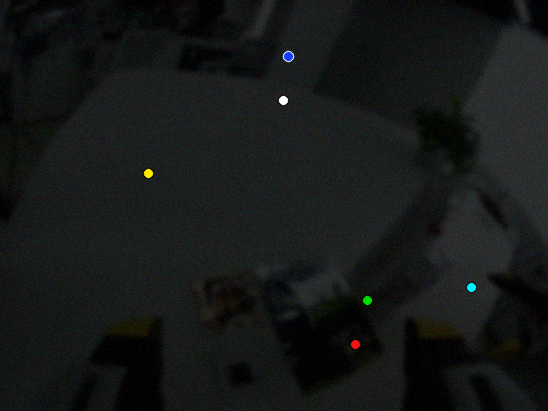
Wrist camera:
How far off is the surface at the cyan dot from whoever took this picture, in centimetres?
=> around 36.6 cm
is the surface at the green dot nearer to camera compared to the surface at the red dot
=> no
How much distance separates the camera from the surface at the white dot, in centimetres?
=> around 81.0 cm
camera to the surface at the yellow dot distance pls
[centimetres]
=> around 32.9 cm
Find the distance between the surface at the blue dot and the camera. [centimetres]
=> around 239.5 cm
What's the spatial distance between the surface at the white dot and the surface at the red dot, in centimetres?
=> around 81.0 cm
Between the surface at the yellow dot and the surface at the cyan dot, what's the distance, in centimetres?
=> around 69.6 cm
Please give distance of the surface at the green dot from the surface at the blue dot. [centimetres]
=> around 287.0 cm
